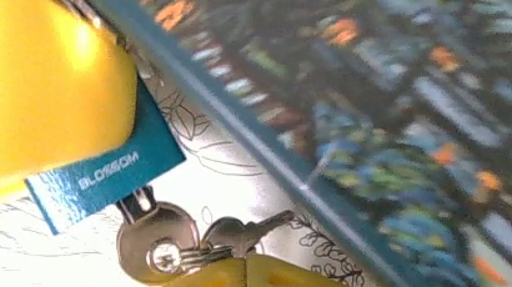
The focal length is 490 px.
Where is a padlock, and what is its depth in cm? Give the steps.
Position in the image: (105, 170)
Edge pixels: (34, 200), (164, 120)
Size in pixels = sqrt((164 - 34)^2 + (200 - 120)^2) = 153 px
Actual size: about 2.3 cm
Distance from the camera = focal length * actual size / size in pixels = 490 * 2.3 / 153 = 7.4 cm
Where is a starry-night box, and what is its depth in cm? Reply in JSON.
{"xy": [374, 8], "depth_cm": 4.8}
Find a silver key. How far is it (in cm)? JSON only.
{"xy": [231, 232], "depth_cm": 11.7}
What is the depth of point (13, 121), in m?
0.061
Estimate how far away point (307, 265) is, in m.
0.113
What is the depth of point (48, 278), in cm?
11.9
